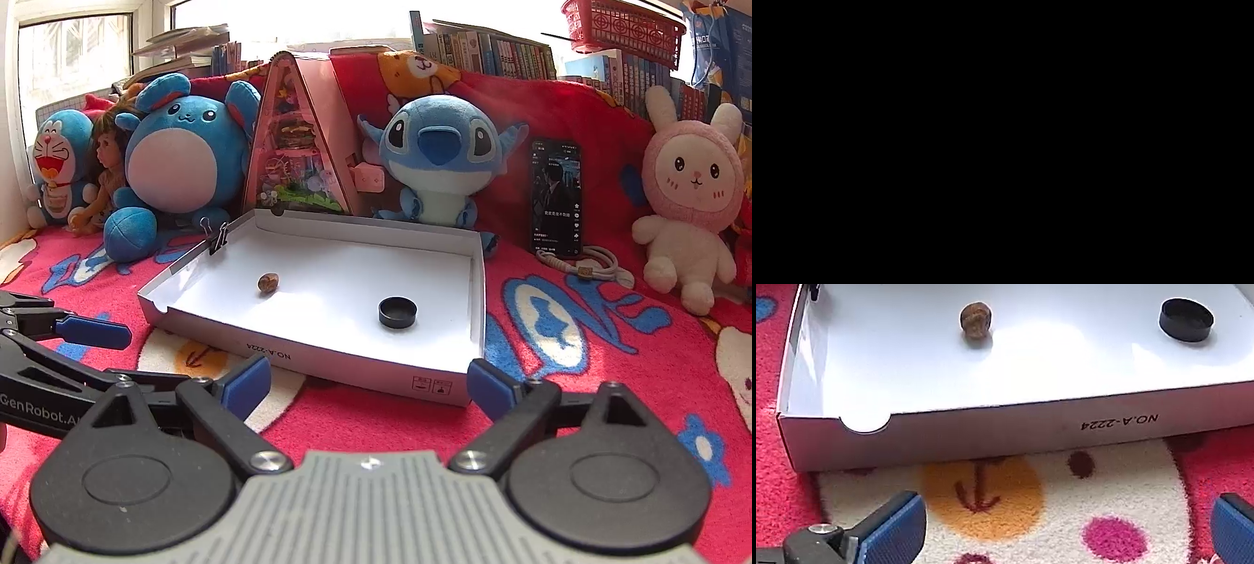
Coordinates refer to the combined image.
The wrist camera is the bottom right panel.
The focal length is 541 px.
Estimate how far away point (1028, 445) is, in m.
0.24
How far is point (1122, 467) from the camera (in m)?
0.25
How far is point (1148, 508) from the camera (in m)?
0.23
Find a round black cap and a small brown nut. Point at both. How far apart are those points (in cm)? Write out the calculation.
Round black cap: at (1186, 319), depth ≈ 32.7 cm
Small brown nut: at (976, 321), depth ≈ 29.2 cm
Offset across the image ≈ 12.3 cm
Depth offset = 32.7 - 29.2 = 3.5 cm
Distance = sqrt(offset across the image^2 + depth offset^2) = sqrt(12.3^2 + 3.5^2) = 12.8 cm
